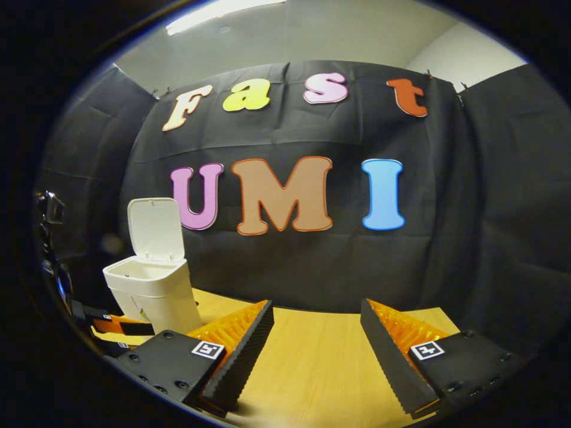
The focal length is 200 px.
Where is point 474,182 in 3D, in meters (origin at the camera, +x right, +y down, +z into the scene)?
(0.783, -0.190, 0.526)

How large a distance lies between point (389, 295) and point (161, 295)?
28.34 inches

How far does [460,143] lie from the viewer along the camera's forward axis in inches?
21.43

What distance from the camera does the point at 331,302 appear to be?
0.641 metres

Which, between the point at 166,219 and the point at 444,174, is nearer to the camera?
the point at 166,219

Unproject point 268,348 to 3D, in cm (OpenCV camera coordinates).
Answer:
(-6.2, 39.5, 40.0)

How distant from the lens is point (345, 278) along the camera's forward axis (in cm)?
62.9

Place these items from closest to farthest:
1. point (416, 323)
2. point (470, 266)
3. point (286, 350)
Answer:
point (416, 323) < point (286, 350) < point (470, 266)

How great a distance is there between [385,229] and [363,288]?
25.8 centimetres

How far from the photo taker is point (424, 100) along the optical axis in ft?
1.907

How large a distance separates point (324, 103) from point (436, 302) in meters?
1.042

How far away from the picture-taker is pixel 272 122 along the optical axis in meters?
0.708

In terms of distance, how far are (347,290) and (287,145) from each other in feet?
2.065

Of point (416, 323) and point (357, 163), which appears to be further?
point (357, 163)

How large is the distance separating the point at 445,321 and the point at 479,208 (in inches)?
21.64

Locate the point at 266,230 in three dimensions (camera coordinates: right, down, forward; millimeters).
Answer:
(-66, 65, 684)

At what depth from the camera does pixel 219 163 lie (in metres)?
0.729

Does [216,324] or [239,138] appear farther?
[239,138]

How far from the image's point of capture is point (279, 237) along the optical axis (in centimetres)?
67.6

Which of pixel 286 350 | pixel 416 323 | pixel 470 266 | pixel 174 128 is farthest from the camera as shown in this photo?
pixel 174 128

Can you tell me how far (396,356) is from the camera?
0.177ft

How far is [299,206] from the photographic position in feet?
2.161

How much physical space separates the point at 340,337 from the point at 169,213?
60.6 cm
